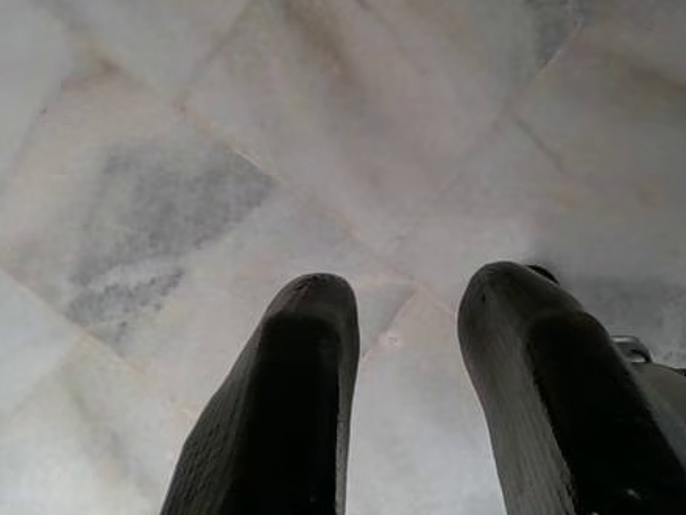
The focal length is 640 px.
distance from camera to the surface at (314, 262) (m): 0.653
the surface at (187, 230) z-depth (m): 0.671
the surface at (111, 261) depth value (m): 0.683
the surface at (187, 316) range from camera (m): 0.673
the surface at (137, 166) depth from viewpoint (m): 0.675
